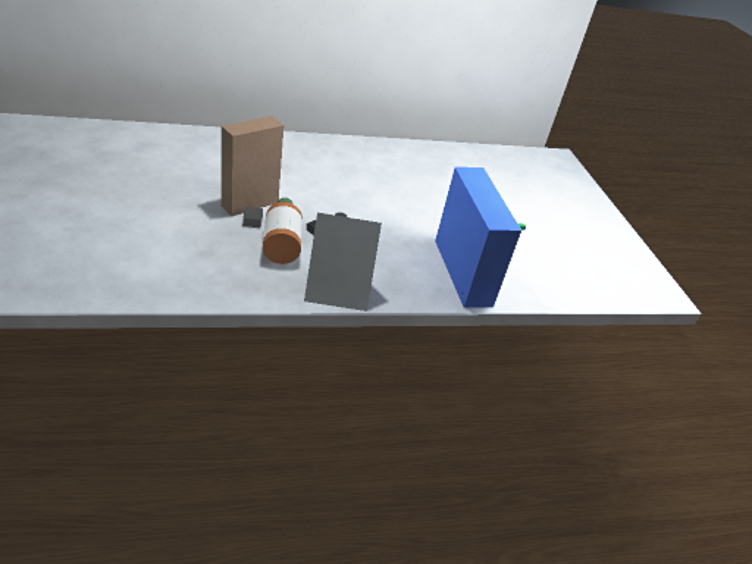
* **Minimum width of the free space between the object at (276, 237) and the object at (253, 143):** 1.6 inches
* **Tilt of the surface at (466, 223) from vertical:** 0°
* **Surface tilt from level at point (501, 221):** 0°
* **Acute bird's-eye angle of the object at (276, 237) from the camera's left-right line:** 86°
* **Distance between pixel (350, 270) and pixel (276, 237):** 5.5 inches
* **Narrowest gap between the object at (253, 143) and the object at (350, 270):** 8.1 inches
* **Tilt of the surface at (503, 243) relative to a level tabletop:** 90°
